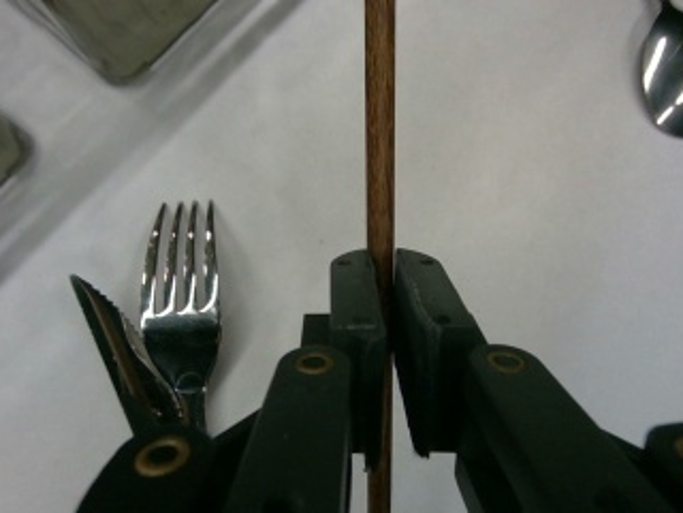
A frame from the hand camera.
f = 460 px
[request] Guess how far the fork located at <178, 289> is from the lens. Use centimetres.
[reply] It's 14.9 cm away.
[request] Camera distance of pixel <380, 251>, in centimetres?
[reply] Pixel <380, 251> sits about 9.6 cm away.
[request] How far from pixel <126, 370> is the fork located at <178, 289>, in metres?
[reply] I get 0.029 m.
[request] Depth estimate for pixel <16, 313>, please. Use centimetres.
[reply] Roughly 15.6 cm from the viewpoint.
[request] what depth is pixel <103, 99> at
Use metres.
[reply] Roughly 0.171 m.
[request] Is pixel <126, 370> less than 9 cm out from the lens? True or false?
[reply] false
